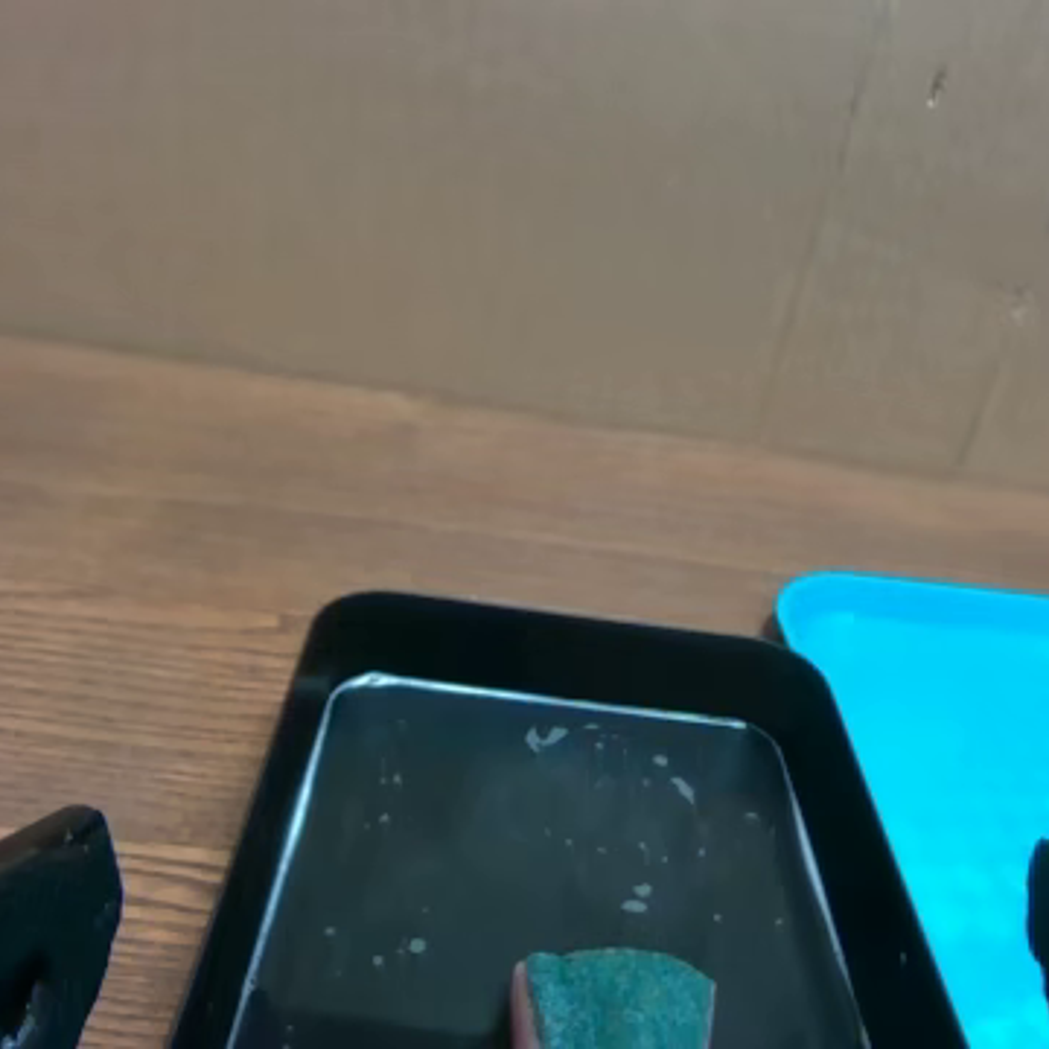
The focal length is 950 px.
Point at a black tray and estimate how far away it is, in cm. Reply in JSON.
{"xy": [488, 826], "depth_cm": 31.2}
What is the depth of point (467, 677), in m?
0.36
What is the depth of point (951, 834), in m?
0.35
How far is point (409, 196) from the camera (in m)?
0.55
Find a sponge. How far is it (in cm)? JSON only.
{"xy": [616, 1000], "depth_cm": 23.5}
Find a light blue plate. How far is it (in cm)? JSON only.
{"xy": [1035, 709], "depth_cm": 42.3}
